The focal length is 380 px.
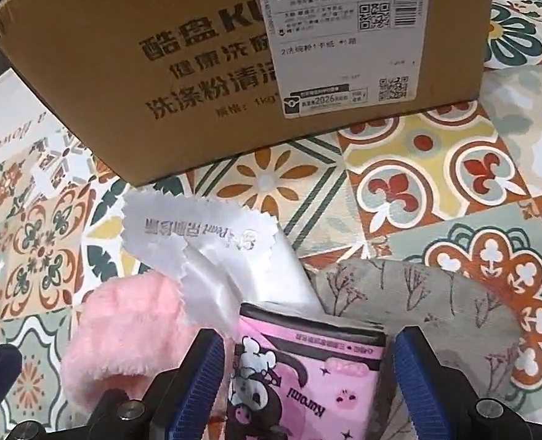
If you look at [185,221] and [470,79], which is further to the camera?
[470,79]

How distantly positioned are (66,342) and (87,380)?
0.093 m

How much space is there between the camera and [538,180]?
16.1 centimetres

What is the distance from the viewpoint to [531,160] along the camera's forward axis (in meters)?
0.167

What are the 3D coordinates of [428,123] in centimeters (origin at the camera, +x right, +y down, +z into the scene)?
(8.9, -5.6, 19.8)

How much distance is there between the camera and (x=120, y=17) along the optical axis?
0.440 ft

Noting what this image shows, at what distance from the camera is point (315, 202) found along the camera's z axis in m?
0.195

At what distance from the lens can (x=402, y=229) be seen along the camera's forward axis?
172 millimetres

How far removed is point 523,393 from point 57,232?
300 mm

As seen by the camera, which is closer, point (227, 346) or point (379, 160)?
point (227, 346)

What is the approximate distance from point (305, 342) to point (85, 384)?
0.293 feet

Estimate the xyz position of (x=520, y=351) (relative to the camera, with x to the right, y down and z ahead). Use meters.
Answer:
(0.104, 0.055, 0.128)

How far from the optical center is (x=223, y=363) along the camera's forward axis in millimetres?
115

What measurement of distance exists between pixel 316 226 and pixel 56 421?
0.630 ft

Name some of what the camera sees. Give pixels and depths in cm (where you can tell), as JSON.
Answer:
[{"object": "open-topped cardboard box", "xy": [254, 28], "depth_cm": 14.9}, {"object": "grey branch-print pouch", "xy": [426, 298], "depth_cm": 13.2}, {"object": "pink cartoon-print tissue pack", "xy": [297, 403], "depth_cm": 11.0}, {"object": "band", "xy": [118, 335]}]

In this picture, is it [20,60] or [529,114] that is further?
[529,114]

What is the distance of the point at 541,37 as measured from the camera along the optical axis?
0.208m

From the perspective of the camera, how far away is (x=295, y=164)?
21.0 centimetres
